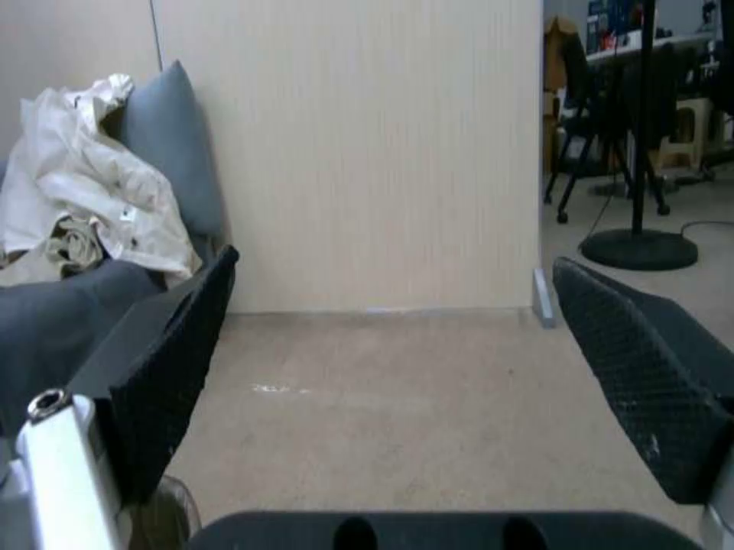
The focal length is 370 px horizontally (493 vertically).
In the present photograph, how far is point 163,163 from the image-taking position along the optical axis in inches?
48.76

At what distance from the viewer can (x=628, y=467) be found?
0.68m

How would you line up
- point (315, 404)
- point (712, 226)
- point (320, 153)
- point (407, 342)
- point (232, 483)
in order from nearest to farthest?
point (232, 483), point (315, 404), point (407, 342), point (320, 153), point (712, 226)

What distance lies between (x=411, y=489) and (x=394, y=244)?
712 mm

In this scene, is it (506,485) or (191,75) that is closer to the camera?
(506,485)

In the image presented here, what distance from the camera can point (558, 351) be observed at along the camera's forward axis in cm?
102.7

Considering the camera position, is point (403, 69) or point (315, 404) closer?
point (315, 404)

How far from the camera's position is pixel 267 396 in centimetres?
100.1

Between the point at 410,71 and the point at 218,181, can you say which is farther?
the point at 218,181

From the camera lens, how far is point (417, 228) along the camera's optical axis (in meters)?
1.27

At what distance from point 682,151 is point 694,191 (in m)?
0.91

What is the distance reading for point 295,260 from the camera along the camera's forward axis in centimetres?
138.3

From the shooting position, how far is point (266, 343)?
1.25m

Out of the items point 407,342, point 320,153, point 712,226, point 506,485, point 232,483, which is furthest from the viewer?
point 712,226

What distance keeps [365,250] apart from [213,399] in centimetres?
60.7

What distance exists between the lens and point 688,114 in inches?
115.12

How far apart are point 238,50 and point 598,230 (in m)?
1.75

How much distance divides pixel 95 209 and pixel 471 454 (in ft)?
3.76

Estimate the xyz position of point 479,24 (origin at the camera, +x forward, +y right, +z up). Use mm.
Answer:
(1112, 329, 561)

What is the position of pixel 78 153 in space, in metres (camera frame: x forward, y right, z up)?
(1.151, -0.910, 0.283)

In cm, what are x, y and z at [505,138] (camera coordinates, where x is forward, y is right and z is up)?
(116.1, 42.6, 31.7)

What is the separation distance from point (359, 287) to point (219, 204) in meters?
0.56

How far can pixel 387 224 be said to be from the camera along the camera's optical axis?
4.226 ft
